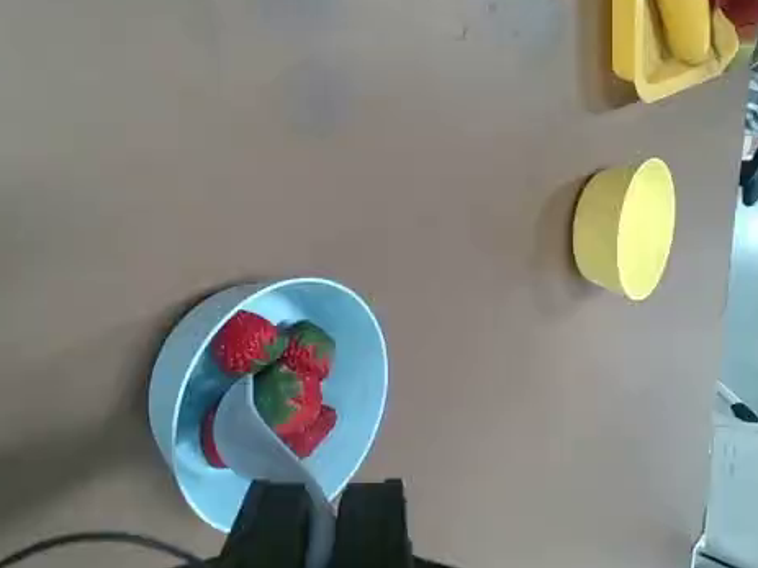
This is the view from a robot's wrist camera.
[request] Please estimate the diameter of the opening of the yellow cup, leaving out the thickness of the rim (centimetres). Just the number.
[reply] 11.0
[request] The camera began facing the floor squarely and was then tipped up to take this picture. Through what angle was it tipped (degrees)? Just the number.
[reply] 47
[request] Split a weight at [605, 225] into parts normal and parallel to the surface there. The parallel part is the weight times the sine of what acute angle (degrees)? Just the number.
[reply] 76
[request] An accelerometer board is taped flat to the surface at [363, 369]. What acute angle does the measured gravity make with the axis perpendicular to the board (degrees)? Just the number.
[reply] 71
